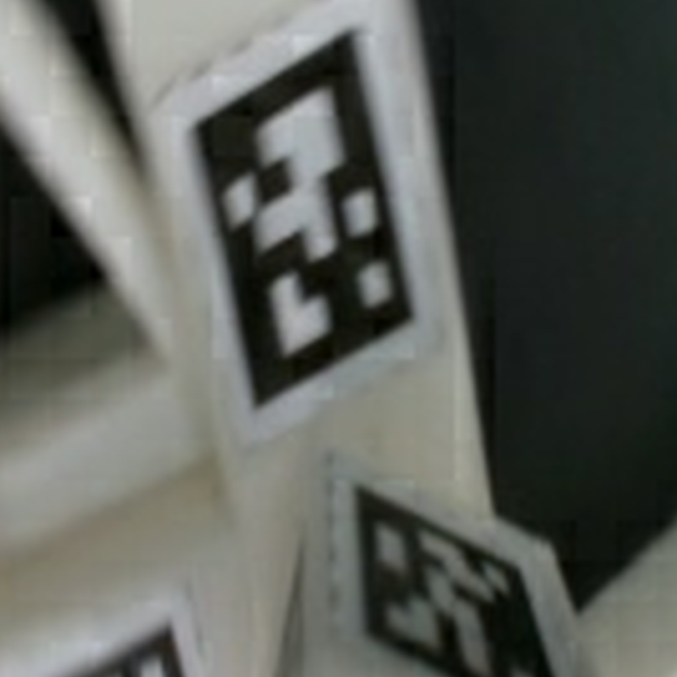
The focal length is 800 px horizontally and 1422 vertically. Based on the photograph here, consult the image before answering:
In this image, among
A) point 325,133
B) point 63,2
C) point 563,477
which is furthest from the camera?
point 563,477

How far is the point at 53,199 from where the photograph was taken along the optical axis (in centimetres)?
18.7

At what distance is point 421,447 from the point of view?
4.46 inches

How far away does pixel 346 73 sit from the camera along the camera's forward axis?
4.19 inches

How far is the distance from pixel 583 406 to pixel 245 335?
0.123 metres

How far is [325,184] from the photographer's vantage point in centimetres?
10.8

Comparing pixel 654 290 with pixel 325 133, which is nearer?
pixel 325 133

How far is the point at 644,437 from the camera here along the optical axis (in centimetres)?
21.0

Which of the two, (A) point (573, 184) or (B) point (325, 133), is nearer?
(B) point (325, 133)

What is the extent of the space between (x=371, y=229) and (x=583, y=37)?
0.337ft

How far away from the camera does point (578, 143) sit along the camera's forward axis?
19.5cm

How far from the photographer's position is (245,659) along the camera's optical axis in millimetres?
116

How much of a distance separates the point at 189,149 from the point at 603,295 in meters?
0.129

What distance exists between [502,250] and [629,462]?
0.161 feet

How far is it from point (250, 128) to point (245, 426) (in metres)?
0.023

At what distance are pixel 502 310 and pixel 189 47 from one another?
0.375 feet

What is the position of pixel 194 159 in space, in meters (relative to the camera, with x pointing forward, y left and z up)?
(0.108, 0.019, 0.014)

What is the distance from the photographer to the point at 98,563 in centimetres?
11.8

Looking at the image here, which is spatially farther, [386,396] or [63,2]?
[63,2]

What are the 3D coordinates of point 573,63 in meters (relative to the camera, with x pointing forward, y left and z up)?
(0.191, -0.056, 0.037)

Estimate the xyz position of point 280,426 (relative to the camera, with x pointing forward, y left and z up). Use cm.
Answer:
(11.2, 0.8, -0.7)

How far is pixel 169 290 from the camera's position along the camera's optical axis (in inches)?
4.57

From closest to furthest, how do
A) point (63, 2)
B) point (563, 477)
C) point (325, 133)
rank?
point (325, 133) < point (63, 2) < point (563, 477)
